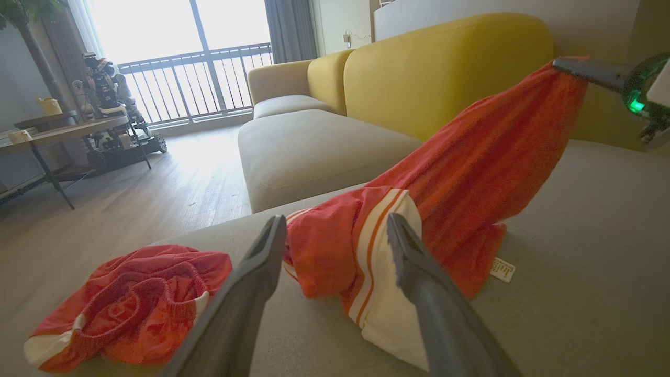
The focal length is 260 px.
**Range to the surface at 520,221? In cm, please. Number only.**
33.0

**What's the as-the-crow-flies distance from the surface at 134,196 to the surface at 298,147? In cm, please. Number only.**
139.9

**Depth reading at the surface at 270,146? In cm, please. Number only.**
88.6

